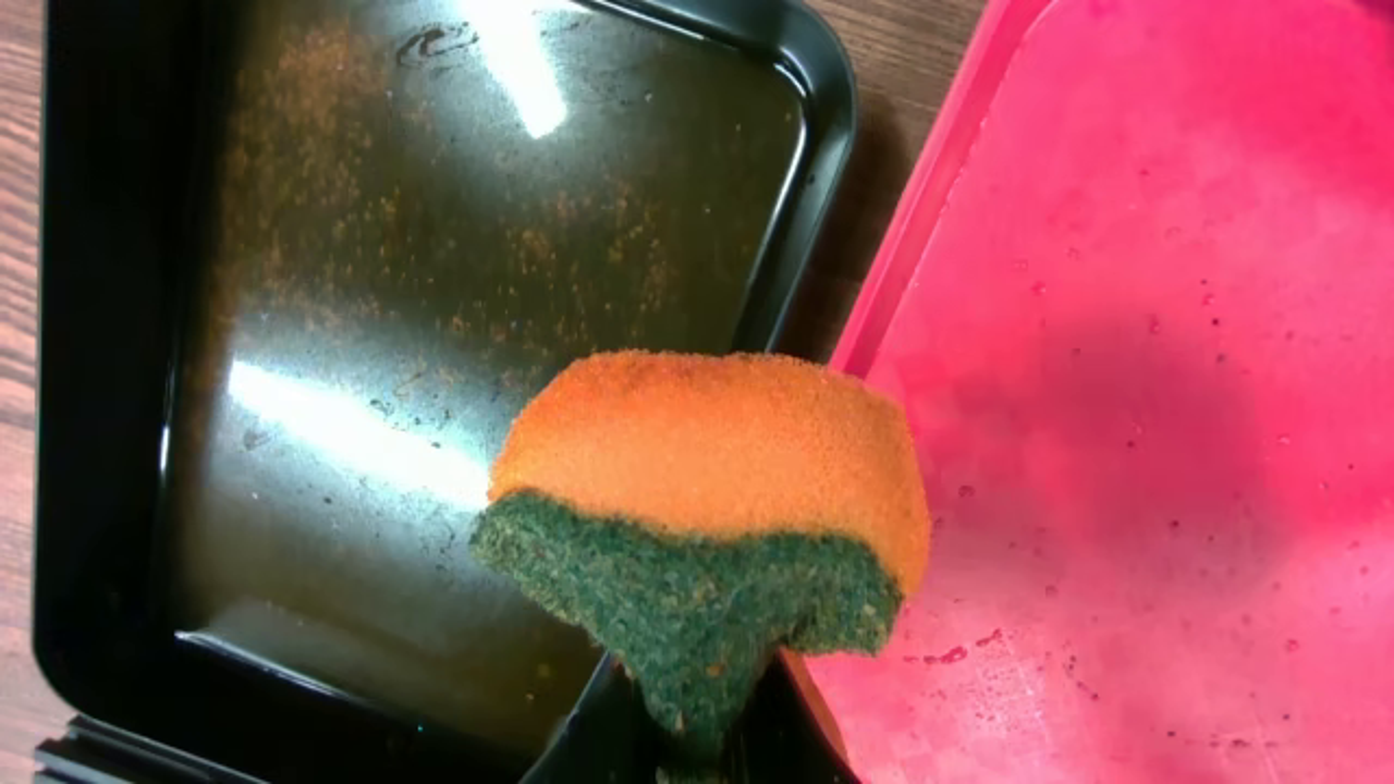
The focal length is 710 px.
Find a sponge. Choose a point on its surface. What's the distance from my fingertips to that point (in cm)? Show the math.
Where the fingertips would meet: pixel (691, 643), depth ≈ 9.5 cm
Sponge: pixel (704, 521), depth ≈ 6.7 cm
Ahead = object depth - fingertip depth = 6.7 - 9.5 = -2.8 cm
Right of the fingertips ≈ 0.2 cm
Down from the fingertips ≈ -2.2 cm
Total distance = √(ahead² + right² + down²) = √((-2.8)² + 0.2² + (-2.2)²) = 3.6 cm
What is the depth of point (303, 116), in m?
0.204
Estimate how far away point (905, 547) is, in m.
0.073
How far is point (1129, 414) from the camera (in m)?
0.201
